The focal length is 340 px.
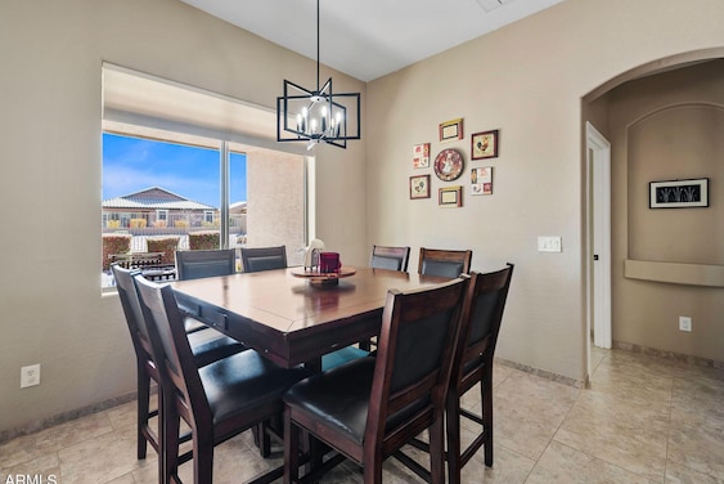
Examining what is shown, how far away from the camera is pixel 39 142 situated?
208 cm

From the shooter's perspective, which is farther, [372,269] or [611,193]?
[611,193]

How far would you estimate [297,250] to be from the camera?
3.74m

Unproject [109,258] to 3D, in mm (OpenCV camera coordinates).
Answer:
(-1924, 117, 2661)

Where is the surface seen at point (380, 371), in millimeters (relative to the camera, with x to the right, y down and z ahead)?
(56, 385, 1016)

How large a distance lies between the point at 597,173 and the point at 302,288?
9.94 feet

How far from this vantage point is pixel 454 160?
3.18 meters

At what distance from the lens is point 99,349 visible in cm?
234

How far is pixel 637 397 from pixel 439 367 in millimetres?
2098

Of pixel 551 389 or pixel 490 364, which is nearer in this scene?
pixel 490 364

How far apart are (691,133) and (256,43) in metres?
3.97

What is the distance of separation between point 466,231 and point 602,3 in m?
1.98

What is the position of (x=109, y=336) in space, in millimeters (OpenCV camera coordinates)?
(-1706, 637, 2379)

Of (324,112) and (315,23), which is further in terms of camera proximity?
(315,23)

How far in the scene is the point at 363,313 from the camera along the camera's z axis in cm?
133

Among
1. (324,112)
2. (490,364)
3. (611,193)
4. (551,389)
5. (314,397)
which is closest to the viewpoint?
(314,397)

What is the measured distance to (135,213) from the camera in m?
2.79

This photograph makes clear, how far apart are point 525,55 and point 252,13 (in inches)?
89.9

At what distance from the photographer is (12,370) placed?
6.75 feet

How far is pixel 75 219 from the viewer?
2216 millimetres

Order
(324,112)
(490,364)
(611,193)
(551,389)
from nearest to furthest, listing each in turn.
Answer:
(490,364) → (324,112) → (551,389) → (611,193)

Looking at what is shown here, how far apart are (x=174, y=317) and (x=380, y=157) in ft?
10.3

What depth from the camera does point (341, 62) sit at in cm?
355
